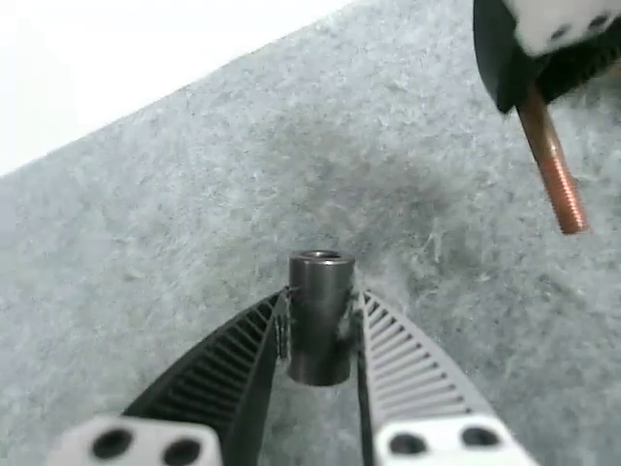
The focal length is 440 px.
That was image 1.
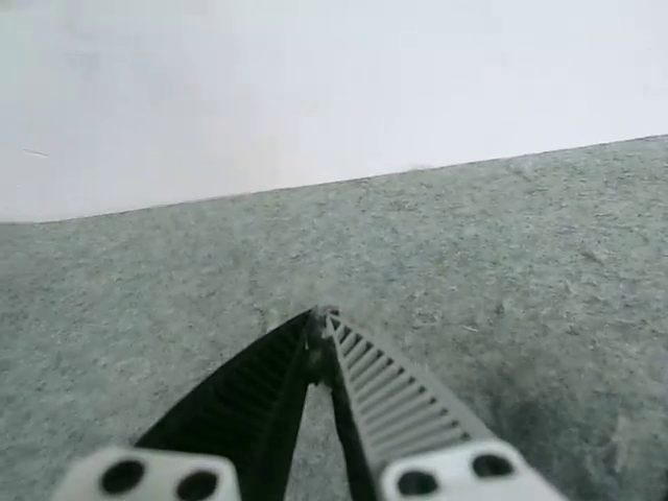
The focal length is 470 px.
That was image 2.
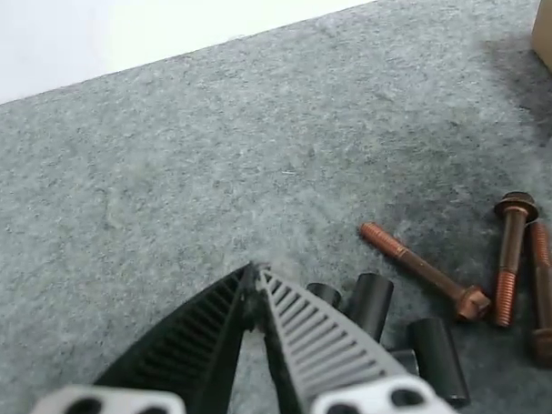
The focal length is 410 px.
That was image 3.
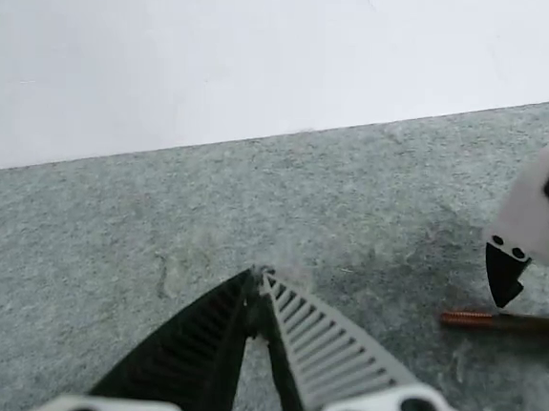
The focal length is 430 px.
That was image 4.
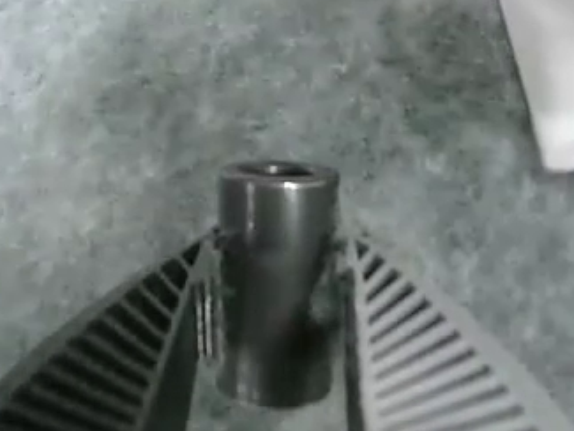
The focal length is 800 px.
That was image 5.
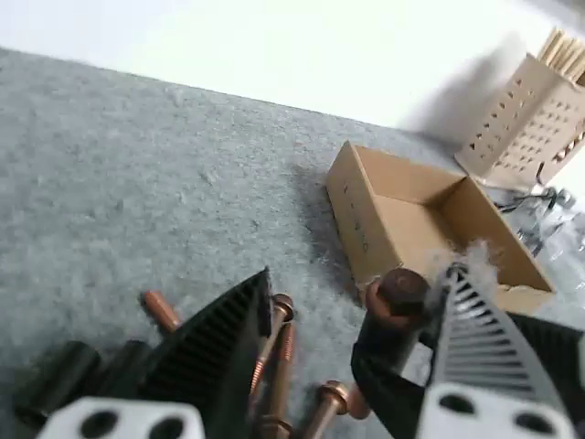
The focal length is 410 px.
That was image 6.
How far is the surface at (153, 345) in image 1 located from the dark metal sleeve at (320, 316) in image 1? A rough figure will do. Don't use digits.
fifteen centimetres

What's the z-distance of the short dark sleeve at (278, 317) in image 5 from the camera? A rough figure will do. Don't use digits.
thirteen centimetres

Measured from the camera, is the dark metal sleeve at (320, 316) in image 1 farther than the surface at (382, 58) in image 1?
nope

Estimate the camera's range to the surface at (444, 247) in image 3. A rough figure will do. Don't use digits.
twenty-two centimetres

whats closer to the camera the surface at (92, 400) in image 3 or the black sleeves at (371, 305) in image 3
the surface at (92, 400) in image 3

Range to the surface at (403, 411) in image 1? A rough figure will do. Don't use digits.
eight centimetres

